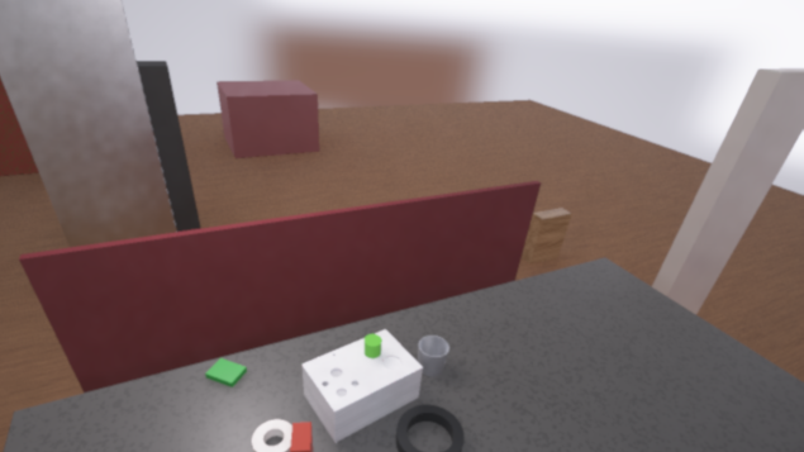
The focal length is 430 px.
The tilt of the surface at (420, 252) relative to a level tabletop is 90°.
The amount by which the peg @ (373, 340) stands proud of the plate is 2.9 cm.
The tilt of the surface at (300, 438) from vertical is 90°.
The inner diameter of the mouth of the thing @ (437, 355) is 5.4 cm.
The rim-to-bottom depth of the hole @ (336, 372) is 0.7 cm.
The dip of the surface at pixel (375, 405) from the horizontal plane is 90°.
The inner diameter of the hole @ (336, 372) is 2.1 cm.
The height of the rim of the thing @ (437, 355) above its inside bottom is 5.2 cm.
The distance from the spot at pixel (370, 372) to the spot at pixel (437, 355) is 18.4 cm.
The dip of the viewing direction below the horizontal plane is 28°.
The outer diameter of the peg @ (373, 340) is 3.1 cm.
